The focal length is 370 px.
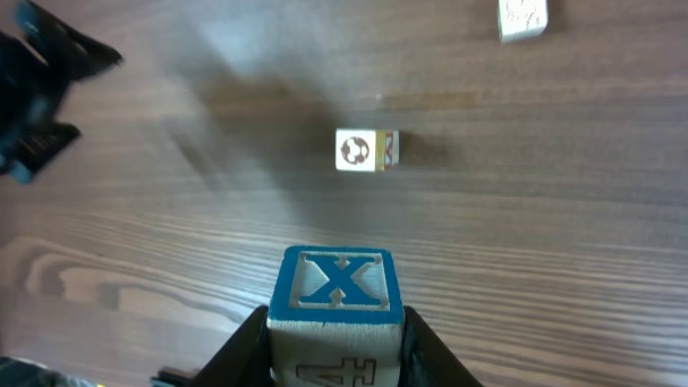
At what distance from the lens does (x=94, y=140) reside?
48.6 centimetres

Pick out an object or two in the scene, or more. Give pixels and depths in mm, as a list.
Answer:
- tower (366, 148): 266 mm
- single cube (523, 11): 268 mm
- pale cube (339, 291): 86 mm

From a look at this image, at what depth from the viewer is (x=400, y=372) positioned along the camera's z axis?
8.7 centimetres

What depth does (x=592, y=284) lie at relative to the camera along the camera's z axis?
0.314 meters

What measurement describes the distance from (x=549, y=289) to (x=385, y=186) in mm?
171

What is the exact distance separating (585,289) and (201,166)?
40.9 centimetres

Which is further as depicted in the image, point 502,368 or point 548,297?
point 502,368

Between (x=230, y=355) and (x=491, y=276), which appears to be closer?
(x=230, y=355)

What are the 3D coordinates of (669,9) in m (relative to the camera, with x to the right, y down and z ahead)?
(0.234, -0.132, 0.266)

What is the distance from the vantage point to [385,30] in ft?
1.096

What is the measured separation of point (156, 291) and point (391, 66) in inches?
16.49

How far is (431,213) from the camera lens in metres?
0.350

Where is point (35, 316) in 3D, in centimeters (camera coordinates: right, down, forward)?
(-51.8, 20.6, 60.4)

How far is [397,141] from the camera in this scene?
1.119 ft

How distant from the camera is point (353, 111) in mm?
358

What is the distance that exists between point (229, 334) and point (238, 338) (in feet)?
1.428

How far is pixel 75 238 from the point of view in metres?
0.535

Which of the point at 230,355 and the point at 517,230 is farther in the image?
the point at 517,230
